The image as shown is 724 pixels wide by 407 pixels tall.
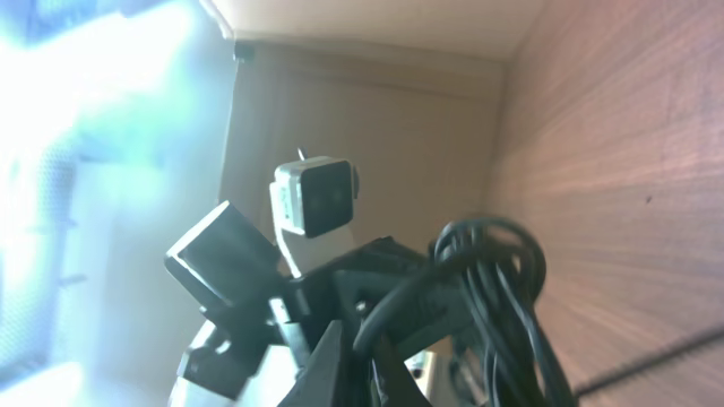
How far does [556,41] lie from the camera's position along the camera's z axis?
2.054 ft

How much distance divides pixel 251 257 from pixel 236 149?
33.37 inches

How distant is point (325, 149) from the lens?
3.295 feet

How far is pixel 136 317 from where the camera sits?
157.8 cm

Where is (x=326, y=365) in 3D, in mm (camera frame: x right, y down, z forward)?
(-6, 30, 67)

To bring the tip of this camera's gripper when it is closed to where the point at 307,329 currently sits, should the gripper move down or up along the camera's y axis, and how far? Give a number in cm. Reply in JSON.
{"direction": "down", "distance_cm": 3.4}

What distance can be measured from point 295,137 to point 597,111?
0.739 meters

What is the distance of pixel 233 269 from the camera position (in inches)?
10.29

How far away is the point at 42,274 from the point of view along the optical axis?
1985 millimetres

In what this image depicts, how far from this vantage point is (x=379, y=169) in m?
0.979

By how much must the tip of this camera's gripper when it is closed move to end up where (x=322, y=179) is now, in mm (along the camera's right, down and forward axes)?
(-20, -48, 120)

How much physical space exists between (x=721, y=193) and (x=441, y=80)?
0.762 meters

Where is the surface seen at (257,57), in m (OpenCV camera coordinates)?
(-0.289, -0.417, 1.046)

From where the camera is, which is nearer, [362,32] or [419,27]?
[419,27]

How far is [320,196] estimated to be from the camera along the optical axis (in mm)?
215

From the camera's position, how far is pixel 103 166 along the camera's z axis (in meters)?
1.998

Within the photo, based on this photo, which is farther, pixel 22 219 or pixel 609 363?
pixel 22 219

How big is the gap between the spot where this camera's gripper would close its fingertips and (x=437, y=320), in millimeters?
89

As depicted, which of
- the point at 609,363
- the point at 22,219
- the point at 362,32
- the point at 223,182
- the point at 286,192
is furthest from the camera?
the point at 22,219

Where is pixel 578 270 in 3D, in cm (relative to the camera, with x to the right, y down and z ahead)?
(26.6, 8.2, 44.0)

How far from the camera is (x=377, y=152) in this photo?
98.2 cm

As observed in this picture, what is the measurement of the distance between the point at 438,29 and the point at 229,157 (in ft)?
2.142

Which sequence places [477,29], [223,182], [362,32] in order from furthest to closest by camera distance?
1. [223,182]
2. [362,32]
3. [477,29]

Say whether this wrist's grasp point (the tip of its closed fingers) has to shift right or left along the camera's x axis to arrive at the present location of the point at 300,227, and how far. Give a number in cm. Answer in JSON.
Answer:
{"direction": "left", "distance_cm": 3.3}

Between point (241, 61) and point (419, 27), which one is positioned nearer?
point (419, 27)

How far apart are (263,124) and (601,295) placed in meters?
0.895

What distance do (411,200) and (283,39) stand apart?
1.904ft
